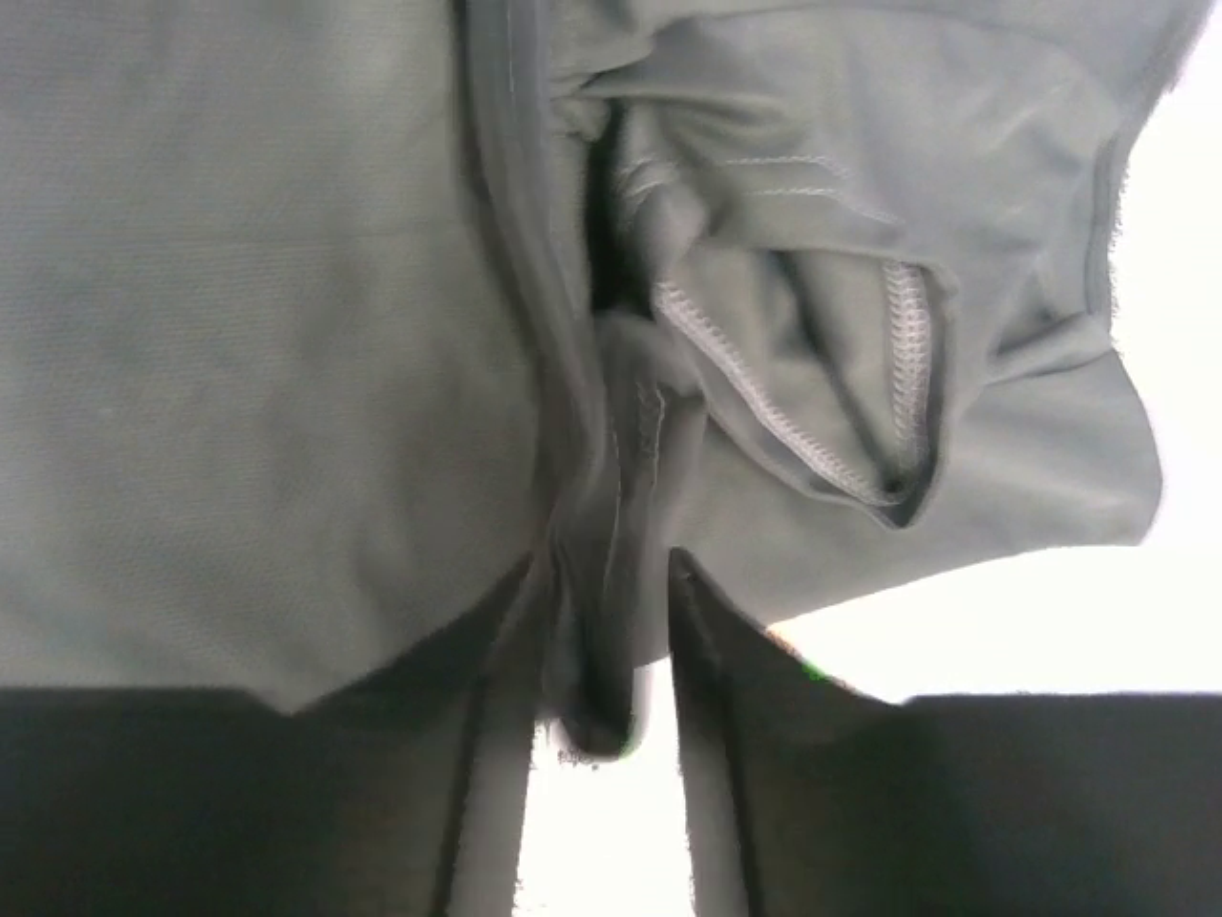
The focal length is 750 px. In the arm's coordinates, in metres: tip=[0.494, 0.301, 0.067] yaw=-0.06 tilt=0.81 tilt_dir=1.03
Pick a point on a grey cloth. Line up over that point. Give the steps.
Grey cloth: pixel (270, 386)
Going straight down, the gripper lands at: (599, 560)
Error right in the picture ≈ -0.058 m
Error up in the picture ≈ 0.034 m
Picture right, in the arm's axes = (cos(yaw), sin(yaw)) = (cos(-0.06), sin(-0.06)) = (0.998, -0.060)
Picture up, in the arm's axes = (-sin(yaw), cos(yaw)) = (0.060, 0.998)
Move = error right × picture right + error up × picture up = -0.058 × (0.998, -0.060) + 0.034 × (0.060, 0.998) = (-0.056, 0.037) m
Target = tip + move = (0.494, 0.301) + (-0.056, 0.037) = (0.438, 0.338) m
Distance to move = √((-0.056)² + 0.037²) = 0.067 m
Lined up before moving (within 0.02 m)? 0.067 ≥ 0.02, so no
